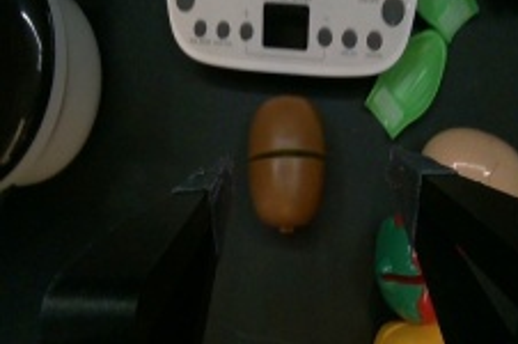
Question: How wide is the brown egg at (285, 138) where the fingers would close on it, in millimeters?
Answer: 42

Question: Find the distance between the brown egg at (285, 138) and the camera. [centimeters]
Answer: 19.3

